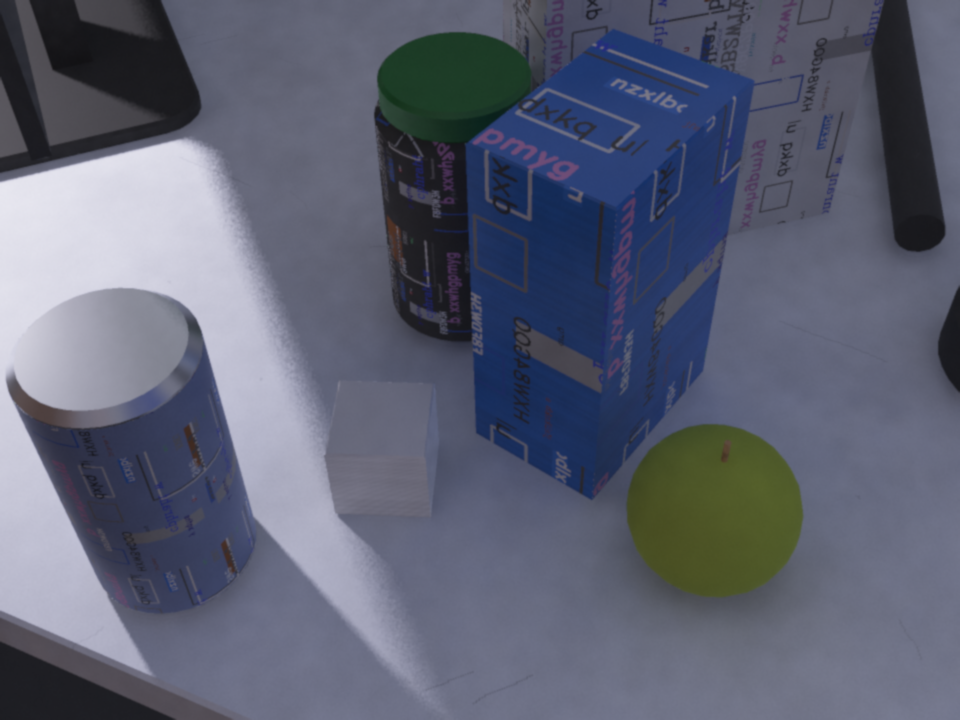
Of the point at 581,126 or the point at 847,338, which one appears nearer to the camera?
the point at 581,126

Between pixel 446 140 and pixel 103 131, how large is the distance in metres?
0.289

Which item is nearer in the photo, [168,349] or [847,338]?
[168,349]

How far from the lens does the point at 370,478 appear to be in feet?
1.532

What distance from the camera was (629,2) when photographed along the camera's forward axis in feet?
1.594

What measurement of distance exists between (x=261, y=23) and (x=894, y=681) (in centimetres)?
56.8

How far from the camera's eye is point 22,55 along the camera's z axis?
46.5cm

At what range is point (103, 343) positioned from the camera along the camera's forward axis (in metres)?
0.388

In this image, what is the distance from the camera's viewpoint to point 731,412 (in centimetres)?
52.2

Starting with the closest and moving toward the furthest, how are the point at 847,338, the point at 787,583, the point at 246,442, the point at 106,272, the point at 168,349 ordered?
the point at 168,349
the point at 787,583
the point at 246,442
the point at 847,338
the point at 106,272

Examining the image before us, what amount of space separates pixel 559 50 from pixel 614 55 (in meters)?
0.061

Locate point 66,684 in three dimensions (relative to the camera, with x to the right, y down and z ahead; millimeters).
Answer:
(-426, 334, 1179)

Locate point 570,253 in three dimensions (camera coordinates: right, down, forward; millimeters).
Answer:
(32, -37, 401)

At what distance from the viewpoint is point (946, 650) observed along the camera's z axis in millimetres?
437

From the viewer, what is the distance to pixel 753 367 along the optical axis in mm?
541

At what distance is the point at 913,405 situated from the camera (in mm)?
522

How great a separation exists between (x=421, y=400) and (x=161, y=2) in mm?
434
